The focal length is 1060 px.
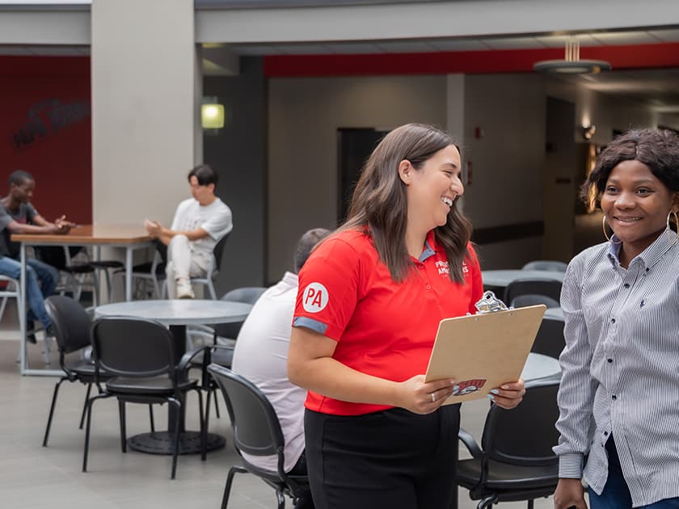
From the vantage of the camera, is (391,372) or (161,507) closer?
(391,372)

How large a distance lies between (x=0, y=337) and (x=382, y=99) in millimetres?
6364

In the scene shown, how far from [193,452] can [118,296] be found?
410 cm

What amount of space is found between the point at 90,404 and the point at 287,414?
6.50 feet

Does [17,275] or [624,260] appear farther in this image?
[17,275]

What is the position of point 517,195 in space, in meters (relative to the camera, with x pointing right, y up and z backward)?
(2.64, 0.87, -15.85)

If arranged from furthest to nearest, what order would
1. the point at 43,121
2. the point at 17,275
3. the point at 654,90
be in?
the point at 654,90, the point at 43,121, the point at 17,275

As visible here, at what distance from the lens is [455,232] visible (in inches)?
98.2

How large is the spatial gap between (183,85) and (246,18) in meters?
0.81

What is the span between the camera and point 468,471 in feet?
12.5

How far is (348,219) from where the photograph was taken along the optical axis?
2440 millimetres

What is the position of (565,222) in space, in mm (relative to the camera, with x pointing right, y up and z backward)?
(3833, 542, -18167)

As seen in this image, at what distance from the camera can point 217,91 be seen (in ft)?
45.4

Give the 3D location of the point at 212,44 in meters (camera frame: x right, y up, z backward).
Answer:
(-1.14, 1.89, -9.49)

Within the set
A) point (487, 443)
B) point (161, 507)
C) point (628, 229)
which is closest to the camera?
point (628, 229)

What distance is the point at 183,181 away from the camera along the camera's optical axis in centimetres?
947

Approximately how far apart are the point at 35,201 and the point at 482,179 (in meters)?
5.84

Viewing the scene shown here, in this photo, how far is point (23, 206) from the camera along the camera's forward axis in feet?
29.8

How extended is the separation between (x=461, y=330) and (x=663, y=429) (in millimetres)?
490

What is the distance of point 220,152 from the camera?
45.6 feet

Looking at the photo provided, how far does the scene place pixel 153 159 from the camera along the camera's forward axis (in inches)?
372

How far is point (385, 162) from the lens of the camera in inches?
93.1

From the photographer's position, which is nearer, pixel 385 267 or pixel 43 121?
pixel 385 267
